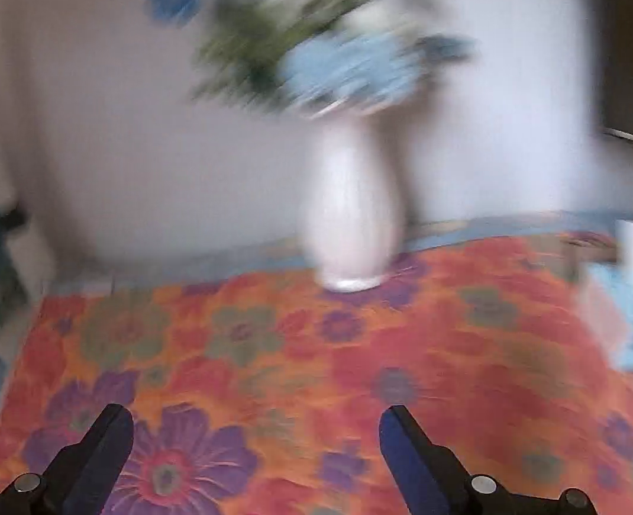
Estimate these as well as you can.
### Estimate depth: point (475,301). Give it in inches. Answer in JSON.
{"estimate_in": 12.4}

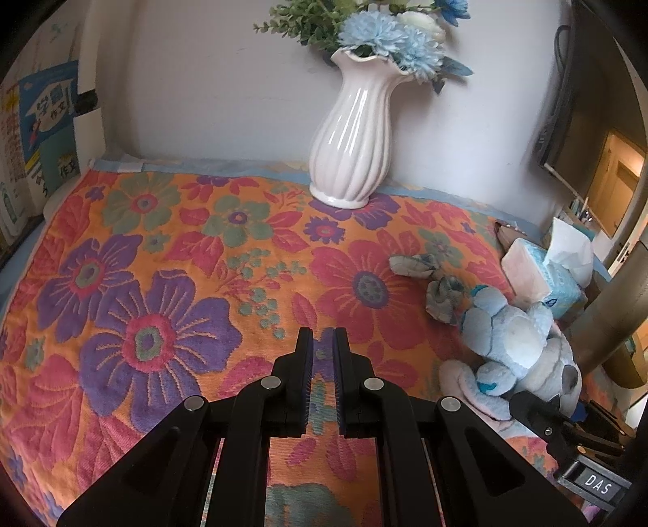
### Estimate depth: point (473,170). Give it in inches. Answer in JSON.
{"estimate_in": 15.3}

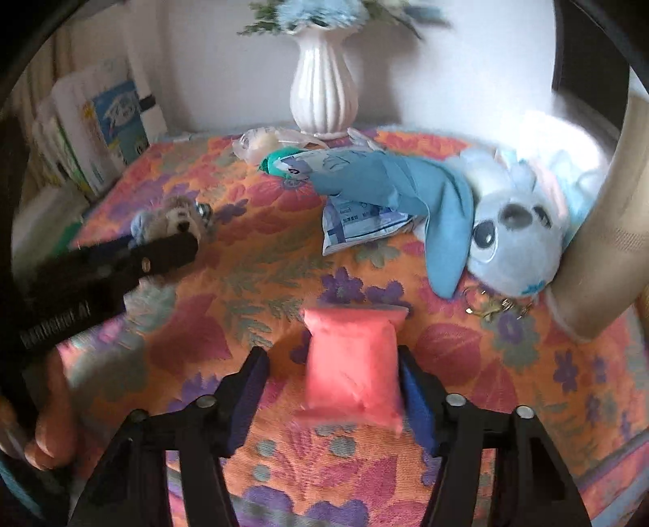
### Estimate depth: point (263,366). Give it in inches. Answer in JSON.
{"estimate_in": 4.3}

